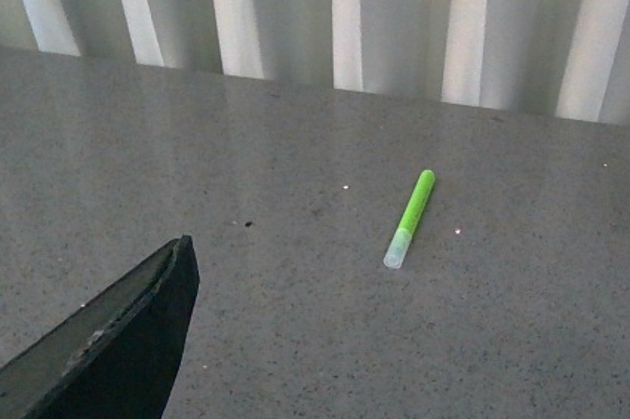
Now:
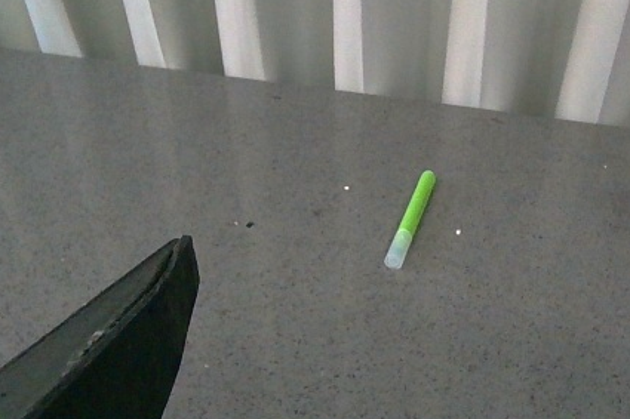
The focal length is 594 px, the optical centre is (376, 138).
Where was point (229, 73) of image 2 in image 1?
[227, 71]
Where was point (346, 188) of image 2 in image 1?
[345, 187]
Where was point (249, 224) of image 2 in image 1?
[248, 223]
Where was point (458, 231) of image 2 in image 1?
[458, 231]
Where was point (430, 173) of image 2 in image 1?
[429, 172]
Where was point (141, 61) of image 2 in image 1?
[139, 59]
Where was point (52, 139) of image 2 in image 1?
[50, 139]
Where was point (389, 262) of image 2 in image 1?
[388, 262]
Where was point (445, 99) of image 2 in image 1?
[444, 98]
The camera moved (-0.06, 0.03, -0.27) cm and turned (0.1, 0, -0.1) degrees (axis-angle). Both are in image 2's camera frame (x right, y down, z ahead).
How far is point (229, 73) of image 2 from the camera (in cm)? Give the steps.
Same point in image 1: (227, 71)
Lens distortion: small
With the camera's turn undone = (227, 71) rotated by (-0.1, 0, 0.1) degrees = (227, 72)
Parallax in x = 227 - 229 = -2 px, too small to triangulate
Depth by eye ~ 80.2 cm
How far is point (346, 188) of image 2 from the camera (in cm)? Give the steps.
Same point in image 1: (345, 187)
Lens distortion: small
With the camera's turn undone = (345, 187) rotated by (-0.1, 0, 0.1) degrees = (345, 188)
Parallax in x = 345 - 346 = -1 px, too small to triangulate
Depth by eye ~ 58.6 cm
